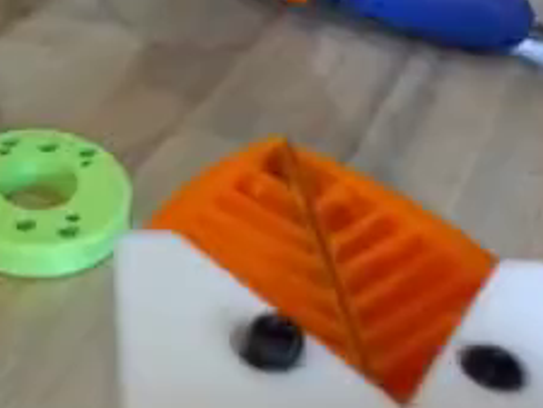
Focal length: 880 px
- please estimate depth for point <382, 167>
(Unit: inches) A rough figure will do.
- approx. 19 inches
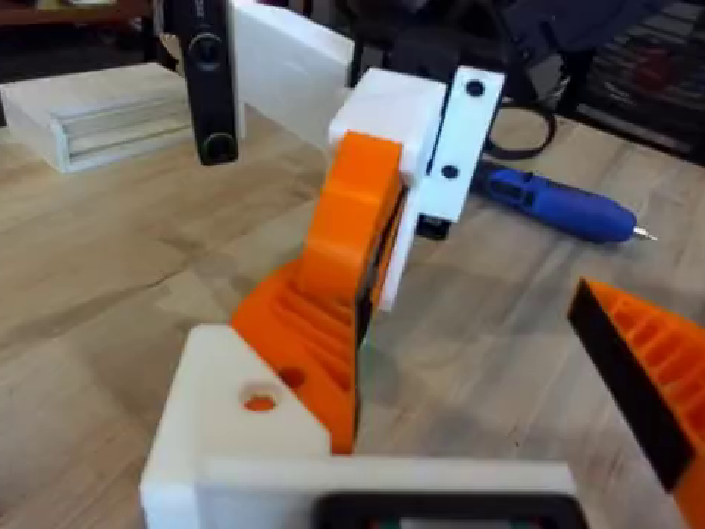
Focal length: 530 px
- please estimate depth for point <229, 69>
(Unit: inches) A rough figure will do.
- approx. 12 inches
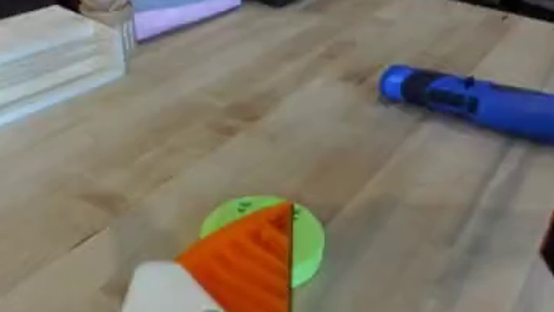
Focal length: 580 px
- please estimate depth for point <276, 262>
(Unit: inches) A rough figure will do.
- approx. 7 inches
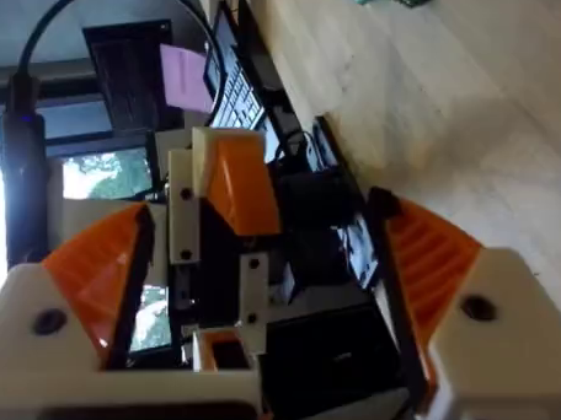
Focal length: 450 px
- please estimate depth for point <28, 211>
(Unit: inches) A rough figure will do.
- approx. 12 inches
